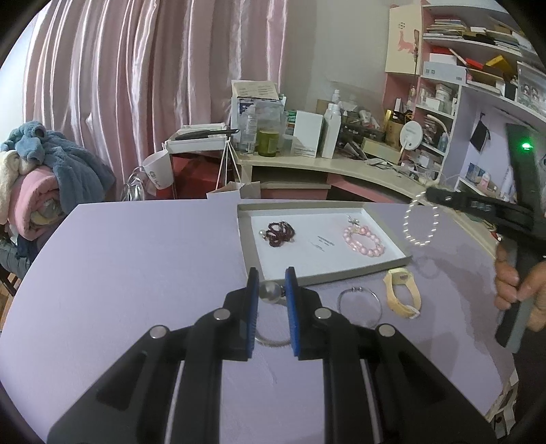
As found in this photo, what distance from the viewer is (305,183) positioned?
84.3 centimetres

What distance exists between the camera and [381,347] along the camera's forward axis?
5.3 centimetres

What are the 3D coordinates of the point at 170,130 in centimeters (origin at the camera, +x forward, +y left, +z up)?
(89.5, 51.7, 46.4)

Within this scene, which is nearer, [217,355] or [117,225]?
[217,355]

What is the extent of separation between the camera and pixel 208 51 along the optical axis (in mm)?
697

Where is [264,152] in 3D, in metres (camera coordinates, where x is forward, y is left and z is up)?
(0.766, 0.031, 0.269)

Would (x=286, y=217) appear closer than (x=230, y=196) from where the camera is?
Yes

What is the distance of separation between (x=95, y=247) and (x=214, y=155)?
625 millimetres

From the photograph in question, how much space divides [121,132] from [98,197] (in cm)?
34.3

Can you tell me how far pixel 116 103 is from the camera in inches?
26.66

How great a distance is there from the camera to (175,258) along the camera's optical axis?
30.6 centimetres

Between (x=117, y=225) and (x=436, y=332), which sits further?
(x=117, y=225)

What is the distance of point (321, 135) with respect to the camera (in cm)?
84.9

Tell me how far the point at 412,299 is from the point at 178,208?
0.482m

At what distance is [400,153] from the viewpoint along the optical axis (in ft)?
3.043

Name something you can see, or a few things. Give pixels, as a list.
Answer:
- silver bangle (270, 297)

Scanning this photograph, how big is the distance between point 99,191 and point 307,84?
1216 mm

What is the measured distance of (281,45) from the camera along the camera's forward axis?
28.61 inches
